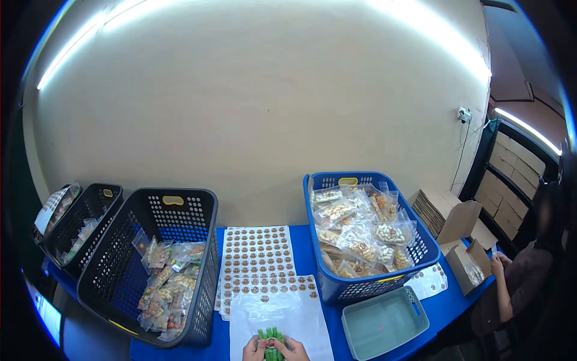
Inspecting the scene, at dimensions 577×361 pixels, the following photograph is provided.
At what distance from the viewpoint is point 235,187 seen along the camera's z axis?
829 mm

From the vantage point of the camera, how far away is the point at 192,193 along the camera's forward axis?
62.9cm

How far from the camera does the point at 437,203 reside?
0.894 m

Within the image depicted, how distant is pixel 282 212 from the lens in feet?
3.048

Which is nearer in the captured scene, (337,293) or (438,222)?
(337,293)

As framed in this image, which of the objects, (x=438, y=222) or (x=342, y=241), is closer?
(x=342, y=241)

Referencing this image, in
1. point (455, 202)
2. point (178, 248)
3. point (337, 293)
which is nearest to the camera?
point (337, 293)

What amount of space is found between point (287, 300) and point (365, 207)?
504mm

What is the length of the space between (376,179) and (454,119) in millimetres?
698

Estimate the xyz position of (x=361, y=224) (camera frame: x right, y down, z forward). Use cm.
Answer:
(27.8, 16.2, 68.3)

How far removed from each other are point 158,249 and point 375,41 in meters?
1.375

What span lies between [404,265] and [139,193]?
1.105 meters

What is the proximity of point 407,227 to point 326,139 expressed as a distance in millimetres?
526

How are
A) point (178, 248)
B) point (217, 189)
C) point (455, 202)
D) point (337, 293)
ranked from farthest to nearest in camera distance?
point (455, 202)
point (217, 189)
point (178, 248)
point (337, 293)

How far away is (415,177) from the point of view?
979 millimetres

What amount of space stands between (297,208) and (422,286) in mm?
774

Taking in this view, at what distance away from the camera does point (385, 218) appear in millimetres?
766

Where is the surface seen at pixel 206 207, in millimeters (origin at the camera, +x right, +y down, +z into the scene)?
(-331, 94, 657)

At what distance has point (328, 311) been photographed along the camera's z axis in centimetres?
57.5

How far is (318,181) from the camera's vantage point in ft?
2.805

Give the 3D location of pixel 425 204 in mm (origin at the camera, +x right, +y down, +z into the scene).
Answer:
(863, 138, 952)

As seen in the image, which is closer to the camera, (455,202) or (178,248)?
(178,248)

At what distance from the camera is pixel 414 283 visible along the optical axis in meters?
0.639
